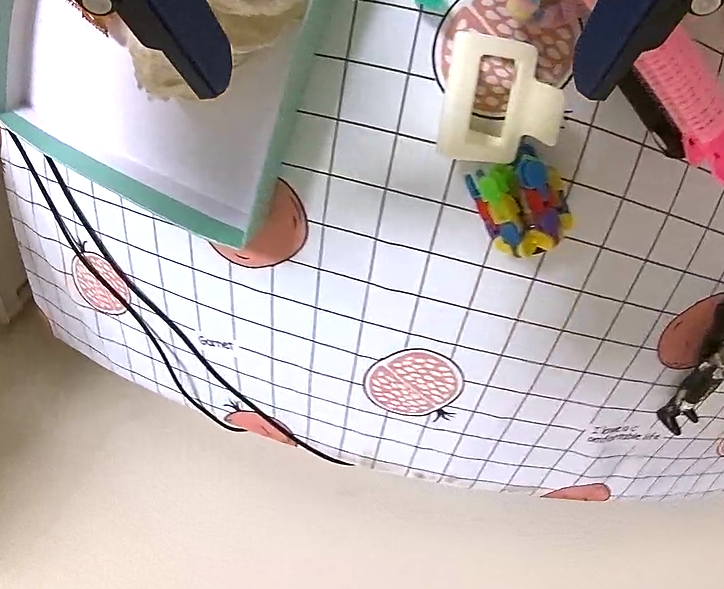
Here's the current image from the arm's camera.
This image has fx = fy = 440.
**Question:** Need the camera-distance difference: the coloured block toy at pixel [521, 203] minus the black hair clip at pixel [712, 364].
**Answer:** -1 in.

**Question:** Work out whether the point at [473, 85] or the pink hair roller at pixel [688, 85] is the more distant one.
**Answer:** The point at [473, 85].

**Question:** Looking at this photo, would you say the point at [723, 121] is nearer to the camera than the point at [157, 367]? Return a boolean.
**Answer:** True

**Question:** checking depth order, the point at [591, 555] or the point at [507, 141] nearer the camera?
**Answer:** The point at [507, 141].

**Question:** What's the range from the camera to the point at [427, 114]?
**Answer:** 7 in.

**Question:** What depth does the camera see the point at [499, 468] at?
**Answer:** 13 in.

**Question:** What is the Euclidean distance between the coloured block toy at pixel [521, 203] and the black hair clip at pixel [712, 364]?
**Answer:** 7 in.

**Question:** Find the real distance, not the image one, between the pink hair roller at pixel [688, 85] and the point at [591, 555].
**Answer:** 17 in.

